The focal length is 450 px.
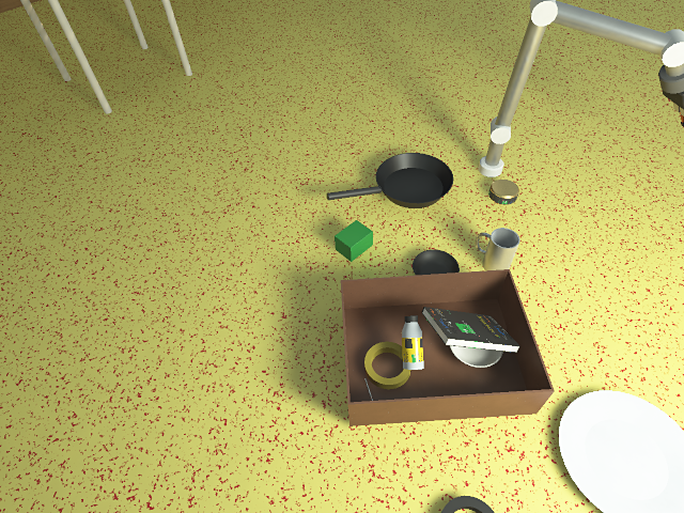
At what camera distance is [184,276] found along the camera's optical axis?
4.072ft

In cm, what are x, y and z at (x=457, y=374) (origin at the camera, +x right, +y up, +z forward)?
(26.3, -26.8, 102.2)

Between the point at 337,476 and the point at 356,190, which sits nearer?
the point at 337,476

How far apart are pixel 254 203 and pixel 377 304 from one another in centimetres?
54.1

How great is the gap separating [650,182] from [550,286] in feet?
1.88

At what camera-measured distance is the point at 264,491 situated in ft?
2.91

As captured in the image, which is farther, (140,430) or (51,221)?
(51,221)

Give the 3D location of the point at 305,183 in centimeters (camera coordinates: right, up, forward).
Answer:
(-12.0, 23.9, 146.8)

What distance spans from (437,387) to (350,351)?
0.710ft

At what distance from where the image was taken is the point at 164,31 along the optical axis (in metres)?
2.24

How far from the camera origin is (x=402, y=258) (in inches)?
49.20

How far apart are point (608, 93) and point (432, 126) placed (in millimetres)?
717

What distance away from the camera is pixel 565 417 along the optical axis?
3.060 ft

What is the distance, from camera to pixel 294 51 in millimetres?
2049

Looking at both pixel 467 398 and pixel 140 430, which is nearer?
pixel 467 398

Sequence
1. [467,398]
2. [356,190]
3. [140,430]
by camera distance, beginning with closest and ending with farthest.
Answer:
1. [467,398]
2. [140,430]
3. [356,190]

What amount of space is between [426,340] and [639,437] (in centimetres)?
46.6

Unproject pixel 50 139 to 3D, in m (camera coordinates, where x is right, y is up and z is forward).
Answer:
(-1.093, 0.439, 1.687)

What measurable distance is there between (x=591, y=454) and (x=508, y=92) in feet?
3.01

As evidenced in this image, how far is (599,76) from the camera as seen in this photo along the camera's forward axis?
180.7cm

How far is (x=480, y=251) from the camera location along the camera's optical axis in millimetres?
1218

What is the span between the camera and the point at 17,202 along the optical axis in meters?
1.47

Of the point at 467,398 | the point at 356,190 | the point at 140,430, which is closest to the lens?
the point at 467,398
